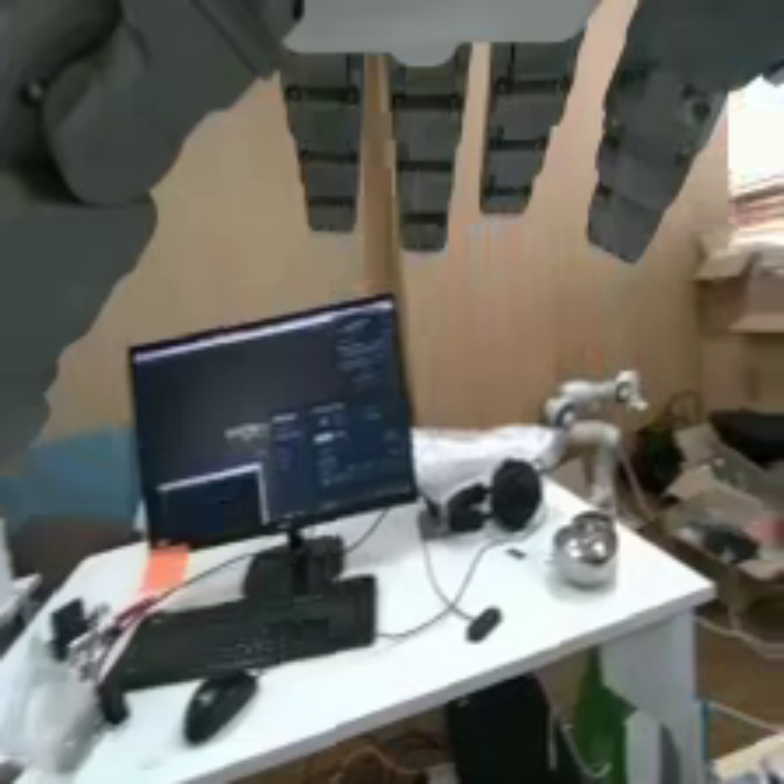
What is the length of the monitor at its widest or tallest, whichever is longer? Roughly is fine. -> 21 in.
